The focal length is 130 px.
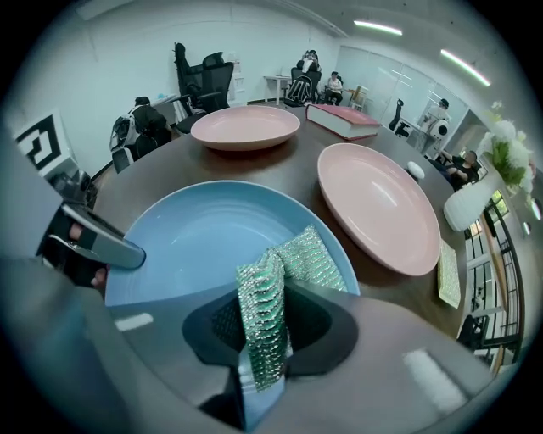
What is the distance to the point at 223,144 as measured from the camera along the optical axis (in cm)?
19.2

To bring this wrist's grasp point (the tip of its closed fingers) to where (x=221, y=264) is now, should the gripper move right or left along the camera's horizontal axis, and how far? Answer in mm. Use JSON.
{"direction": "left", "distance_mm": 45}

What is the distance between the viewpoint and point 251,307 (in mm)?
75

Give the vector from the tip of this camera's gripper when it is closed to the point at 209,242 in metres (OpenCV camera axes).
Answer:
(-0.061, -0.027, 0.025)

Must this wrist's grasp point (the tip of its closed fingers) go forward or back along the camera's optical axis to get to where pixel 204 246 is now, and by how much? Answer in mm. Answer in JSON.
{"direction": "forward", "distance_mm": 23}

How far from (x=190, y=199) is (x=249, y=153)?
148 mm

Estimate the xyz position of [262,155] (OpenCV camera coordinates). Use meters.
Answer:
(-0.017, -0.120, 0.227)

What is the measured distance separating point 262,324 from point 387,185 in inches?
11.73

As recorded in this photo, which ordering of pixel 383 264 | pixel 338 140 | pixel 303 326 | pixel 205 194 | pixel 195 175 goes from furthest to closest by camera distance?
pixel 338 140, pixel 195 175, pixel 205 194, pixel 383 264, pixel 303 326

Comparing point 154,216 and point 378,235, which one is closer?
point 154,216

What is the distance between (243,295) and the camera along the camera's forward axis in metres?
0.077

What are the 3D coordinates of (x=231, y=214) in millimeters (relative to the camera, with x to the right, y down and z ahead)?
(-47, -5, 144)

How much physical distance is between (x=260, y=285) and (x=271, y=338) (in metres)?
0.040

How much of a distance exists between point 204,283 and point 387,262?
0.595 ft

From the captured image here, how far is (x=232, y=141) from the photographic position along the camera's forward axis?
24.6 cm

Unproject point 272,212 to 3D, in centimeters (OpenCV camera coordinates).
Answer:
(0.1, -0.8, 14.3)

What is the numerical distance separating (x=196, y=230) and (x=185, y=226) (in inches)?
0.59

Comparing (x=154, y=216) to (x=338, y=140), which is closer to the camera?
(x=154, y=216)

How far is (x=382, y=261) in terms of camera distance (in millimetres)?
101

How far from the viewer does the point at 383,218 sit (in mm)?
162

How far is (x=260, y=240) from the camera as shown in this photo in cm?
13.3

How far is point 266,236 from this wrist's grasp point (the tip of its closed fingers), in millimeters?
45

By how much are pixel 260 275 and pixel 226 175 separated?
0.168m

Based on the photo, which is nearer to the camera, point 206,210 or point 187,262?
point 187,262

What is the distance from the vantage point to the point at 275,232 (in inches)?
5.31

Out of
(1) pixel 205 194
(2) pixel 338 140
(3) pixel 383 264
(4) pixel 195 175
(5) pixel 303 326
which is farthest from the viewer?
(2) pixel 338 140

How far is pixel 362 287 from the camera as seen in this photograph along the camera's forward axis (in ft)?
0.379
